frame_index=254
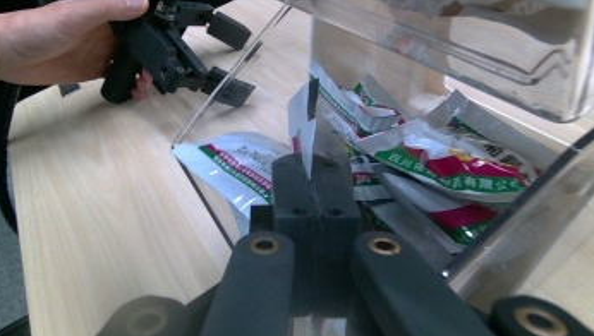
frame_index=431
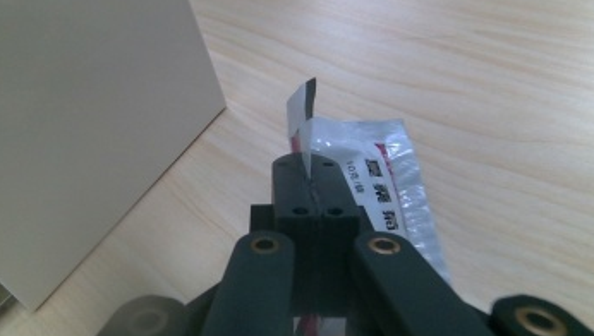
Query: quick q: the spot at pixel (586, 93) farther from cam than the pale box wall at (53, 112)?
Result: Yes
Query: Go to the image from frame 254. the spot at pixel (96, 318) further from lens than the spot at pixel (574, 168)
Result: Yes
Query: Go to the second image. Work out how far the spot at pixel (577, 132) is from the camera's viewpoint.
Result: 162 mm
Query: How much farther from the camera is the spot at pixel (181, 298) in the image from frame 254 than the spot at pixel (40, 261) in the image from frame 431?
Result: 77 mm
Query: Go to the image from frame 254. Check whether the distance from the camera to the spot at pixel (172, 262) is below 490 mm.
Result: Yes
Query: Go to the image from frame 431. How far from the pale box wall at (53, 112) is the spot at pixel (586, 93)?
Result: 215 mm
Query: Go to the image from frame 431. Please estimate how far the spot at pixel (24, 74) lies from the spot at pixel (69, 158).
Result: 34 mm
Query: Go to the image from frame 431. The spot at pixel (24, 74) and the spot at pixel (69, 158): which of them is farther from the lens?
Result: The spot at pixel (69, 158)
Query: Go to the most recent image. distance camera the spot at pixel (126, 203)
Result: 159 mm
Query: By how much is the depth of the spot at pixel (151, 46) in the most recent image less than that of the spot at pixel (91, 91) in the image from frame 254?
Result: 240 mm
